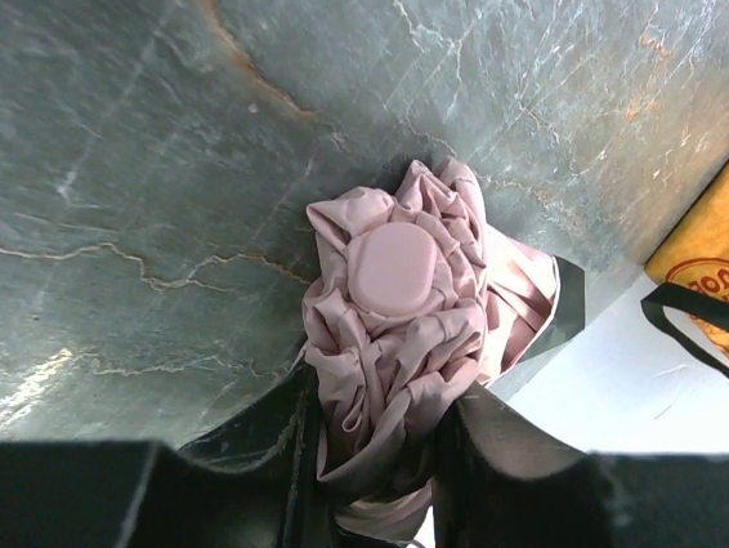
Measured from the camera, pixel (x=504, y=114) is 13.8 cm away.
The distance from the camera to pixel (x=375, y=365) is 10.6 cm.
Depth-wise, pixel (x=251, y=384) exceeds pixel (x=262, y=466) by 9.3 cm.
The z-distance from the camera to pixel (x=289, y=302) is 13.5 cm.
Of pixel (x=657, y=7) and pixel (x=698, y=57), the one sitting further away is pixel (x=698, y=57).
